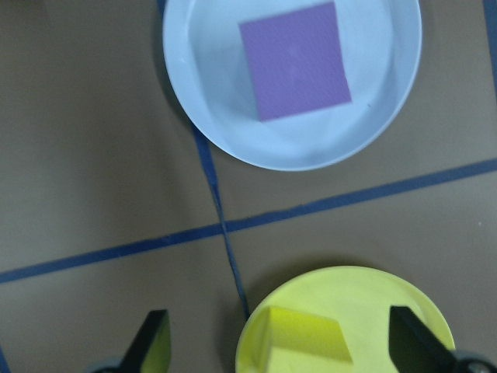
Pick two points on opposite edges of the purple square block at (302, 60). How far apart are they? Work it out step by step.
True size ≈ 5.7 cm
Opposite edges: (249, 72), (340, 52)
Apparent size = sqrt((340 - 249)^2 + (72 - 52)^2) = 93 px
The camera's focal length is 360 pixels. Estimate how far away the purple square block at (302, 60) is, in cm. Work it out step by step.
Depth = focal length * true size / apparent size = 360 * 5.7 / 93 = 22.1 cm
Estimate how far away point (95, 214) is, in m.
0.31
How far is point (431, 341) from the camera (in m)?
0.12
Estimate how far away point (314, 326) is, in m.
0.30
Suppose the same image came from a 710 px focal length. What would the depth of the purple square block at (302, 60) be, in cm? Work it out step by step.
Depth = focal length * true size / apparent size = 710 * 5.7 / 93 = 43.5 cm
